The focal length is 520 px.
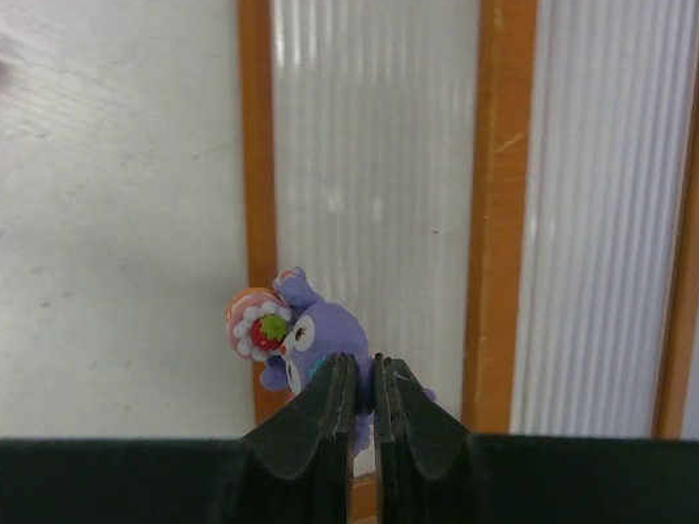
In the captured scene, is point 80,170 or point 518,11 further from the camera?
point 80,170

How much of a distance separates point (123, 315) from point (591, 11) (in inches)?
10.17

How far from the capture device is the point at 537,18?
170mm

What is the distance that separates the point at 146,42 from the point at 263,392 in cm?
19.8

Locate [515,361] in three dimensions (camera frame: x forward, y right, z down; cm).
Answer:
(19.5, 6.4, 3.8)

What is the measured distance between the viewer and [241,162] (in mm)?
290

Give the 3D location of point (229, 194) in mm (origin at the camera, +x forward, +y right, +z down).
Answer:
(291, -67, -38)

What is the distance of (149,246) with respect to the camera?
0.276 metres

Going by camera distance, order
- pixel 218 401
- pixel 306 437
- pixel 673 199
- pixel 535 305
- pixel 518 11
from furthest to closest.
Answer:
pixel 218 401 → pixel 673 199 → pixel 535 305 → pixel 518 11 → pixel 306 437

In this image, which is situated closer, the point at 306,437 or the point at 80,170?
the point at 306,437

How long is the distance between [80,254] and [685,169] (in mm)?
296

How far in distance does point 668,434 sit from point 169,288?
284mm

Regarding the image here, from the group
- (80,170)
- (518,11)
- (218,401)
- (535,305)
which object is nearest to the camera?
(518,11)

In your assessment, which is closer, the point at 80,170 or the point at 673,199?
the point at 673,199

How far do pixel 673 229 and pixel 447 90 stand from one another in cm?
16.6

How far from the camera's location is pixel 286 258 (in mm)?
309

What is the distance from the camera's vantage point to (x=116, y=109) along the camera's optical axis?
10.11 inches

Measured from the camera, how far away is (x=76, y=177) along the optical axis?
254 millimetres

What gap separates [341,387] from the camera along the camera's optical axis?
0.104 metres

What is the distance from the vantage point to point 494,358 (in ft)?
0.611

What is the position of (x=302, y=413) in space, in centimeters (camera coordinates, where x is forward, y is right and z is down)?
(8.9, -0.8, 2.6)

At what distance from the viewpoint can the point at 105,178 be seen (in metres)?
0.260

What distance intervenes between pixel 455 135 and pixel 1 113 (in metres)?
0.255
